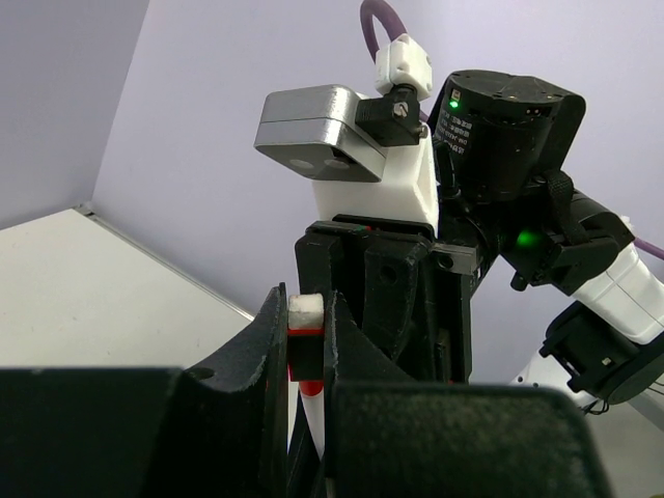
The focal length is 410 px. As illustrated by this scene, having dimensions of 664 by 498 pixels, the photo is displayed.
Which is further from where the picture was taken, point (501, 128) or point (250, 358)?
point (501, 128)

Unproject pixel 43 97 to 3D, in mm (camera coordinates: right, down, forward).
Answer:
(-430, -231, 600)

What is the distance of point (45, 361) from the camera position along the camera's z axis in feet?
1.66

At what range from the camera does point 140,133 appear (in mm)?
767

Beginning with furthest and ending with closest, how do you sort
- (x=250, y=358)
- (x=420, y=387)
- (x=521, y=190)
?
(x=521, y=190) > (x=250, y=358) > (x=420, y=387)

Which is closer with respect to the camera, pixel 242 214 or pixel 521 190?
pixel 521 190

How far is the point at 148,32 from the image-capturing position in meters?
0.70

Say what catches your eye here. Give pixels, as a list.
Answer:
- red pen cap (311, 388)
- thin white pen barrel (313, 420)

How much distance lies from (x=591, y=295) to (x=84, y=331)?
614 millimetres

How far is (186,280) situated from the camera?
766 mm

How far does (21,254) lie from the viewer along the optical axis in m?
0.62

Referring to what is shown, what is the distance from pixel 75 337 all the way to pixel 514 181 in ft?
1.92

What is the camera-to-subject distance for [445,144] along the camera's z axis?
211 millimetres

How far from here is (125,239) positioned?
0.79 meters

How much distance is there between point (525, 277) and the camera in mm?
255

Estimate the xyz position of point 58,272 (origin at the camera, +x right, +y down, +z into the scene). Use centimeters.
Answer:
(-42.3, 3.2, 62.6)

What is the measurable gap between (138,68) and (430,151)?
2.422 feet

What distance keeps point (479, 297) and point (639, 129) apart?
352mm
